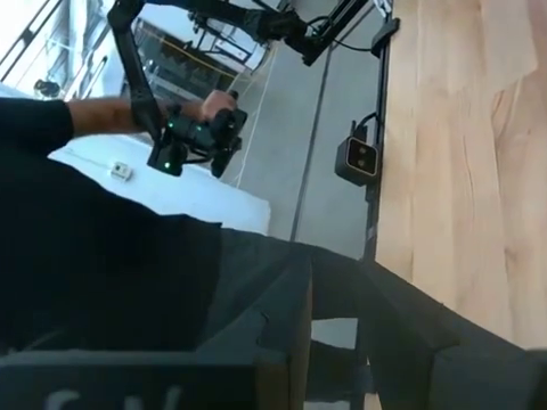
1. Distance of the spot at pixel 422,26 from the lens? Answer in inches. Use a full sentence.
Along the camera's viewing axis, the spot at pixel 422,26 is 19.3 inches out.
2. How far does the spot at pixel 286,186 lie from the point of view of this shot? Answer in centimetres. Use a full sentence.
The depth of the spot at pixel 286,186 is 313.4 centimetres.
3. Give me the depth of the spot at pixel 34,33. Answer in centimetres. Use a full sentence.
The spot at pixel 34,33 appears at a camera distance of 393.7 centimetres.
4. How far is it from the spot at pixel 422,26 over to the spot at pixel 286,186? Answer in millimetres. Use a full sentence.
The 3D distance between the spot at pixel 422,26 and the spot at pixel 286,186 comes to 2647 millimetres.
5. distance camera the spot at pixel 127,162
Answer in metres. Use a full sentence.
The z-distance from the camera to the spot at pixel 127,162 is 2.790 metres.
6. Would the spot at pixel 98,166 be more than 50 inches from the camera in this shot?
yes
